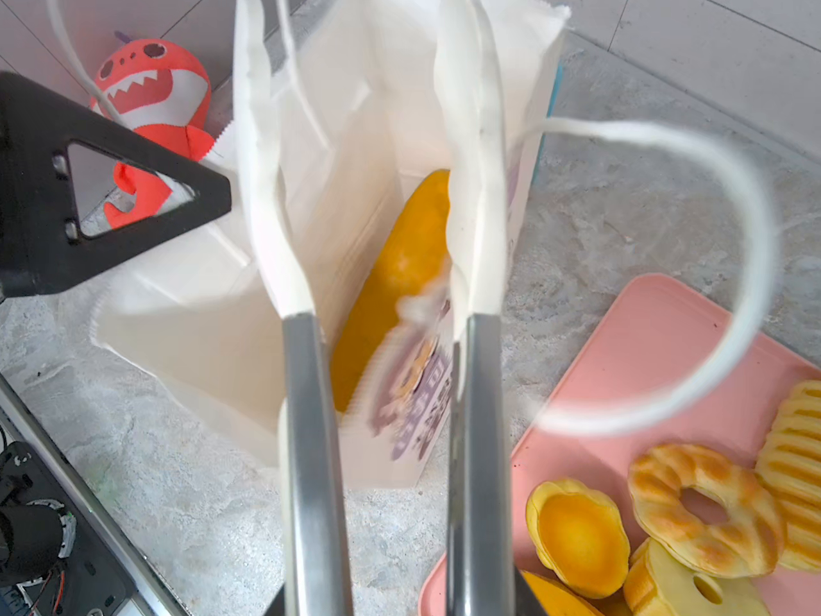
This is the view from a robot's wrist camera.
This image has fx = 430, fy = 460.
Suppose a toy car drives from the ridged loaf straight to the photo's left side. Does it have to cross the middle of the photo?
yes
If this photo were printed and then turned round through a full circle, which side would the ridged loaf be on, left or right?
right
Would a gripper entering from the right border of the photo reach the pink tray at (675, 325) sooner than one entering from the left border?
yes
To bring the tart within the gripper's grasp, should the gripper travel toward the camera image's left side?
no
